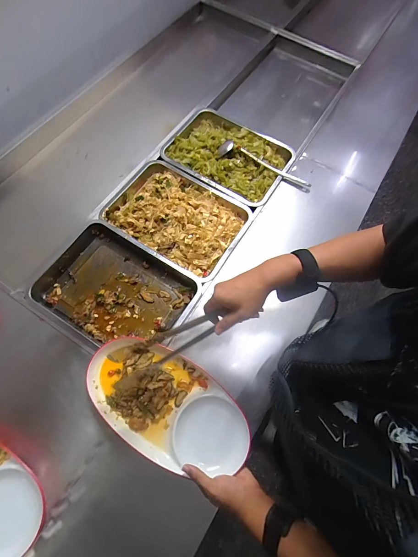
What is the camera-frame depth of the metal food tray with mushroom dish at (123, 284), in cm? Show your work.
Edge pixels: (64, 251), (173, 326)
Physical size parallel to the image plane: about 31.7 cm
Size in the image = sqrt((173 - 64)^2 + (326 - 251)^2) = 132 px
Focal length: about 280 px
Depth = focal length * physical size / size in the image = 280 * 31.7 / 132 = 67.2 cm
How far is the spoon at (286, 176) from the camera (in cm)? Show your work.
Edge pixels: (217, 149), (310, 184)
Physical size parallel to the image plane: about 28.4 cm
Size in the image = sqrt((310 - 217)^2 + (184 - 149)^2) = 99 px
Depth = focal length * physical size / size in the image = 280 * 28.4 / 99 = 80.3 cm
